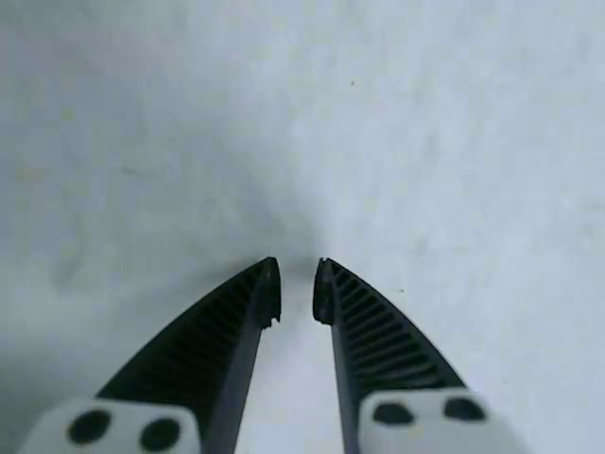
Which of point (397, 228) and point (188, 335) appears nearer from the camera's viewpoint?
point (188, 335)

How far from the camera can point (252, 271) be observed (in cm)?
12.4

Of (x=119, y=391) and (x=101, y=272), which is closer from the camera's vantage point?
(x=119, y=391)

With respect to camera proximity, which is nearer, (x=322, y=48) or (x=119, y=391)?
(x=119, y=391)

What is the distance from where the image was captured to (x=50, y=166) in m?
0.12

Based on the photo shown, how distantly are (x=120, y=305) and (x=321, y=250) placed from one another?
0.07 metres

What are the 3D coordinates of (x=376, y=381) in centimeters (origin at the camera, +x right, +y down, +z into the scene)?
(1.3, 3.2, 8.8)

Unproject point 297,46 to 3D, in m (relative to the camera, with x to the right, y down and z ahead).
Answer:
(-0.004, -0.052, 0.122)

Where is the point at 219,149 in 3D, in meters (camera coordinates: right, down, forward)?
(-0.027, -0.023, 0.127)

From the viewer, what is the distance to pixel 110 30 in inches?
4.59

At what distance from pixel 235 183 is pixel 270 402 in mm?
78

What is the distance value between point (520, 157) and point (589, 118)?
26 millimetres

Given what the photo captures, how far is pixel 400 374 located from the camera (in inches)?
3.55

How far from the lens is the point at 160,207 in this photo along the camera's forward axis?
0.13 meters

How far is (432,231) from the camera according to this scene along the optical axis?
0.14 metres

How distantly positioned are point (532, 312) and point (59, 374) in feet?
0.53

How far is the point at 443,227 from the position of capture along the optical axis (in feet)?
0.47

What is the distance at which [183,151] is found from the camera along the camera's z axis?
12.6 cm

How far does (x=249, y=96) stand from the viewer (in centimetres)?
12.5

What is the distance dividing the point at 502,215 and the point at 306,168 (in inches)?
2.70

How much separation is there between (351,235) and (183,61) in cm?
7.2
